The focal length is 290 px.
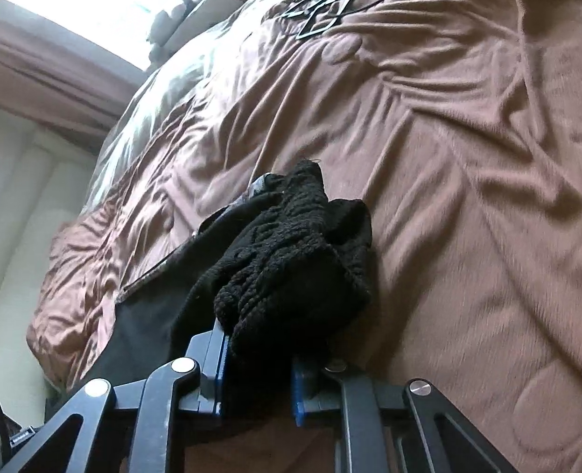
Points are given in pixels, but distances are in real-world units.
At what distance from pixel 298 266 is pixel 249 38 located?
678 mm

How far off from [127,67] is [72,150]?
604 mm

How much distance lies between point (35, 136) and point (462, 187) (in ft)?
6.50

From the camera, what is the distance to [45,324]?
648 millimetres

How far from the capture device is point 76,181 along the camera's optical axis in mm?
1295

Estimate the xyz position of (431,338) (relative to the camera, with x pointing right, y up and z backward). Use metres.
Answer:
(0.076, -0.053, -0.141)

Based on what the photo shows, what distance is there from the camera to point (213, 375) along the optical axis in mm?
75

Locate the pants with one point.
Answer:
(289,259)

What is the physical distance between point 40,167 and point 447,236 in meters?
1.83

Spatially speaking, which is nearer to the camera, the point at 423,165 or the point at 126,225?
the point at 423,165

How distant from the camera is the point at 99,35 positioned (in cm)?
107.0

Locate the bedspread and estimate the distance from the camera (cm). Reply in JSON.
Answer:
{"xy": [471, 157], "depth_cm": 16.4}

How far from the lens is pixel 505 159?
0.15 m

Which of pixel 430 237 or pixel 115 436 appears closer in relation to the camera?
pixel 115 436

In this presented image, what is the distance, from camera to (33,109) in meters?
1.09

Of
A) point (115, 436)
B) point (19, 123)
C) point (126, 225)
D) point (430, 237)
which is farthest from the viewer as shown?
point (19, 123)

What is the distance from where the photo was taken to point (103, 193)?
92.9 cm

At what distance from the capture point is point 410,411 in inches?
2.50

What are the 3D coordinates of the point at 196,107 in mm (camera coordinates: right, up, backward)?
(-211, 300, -621)
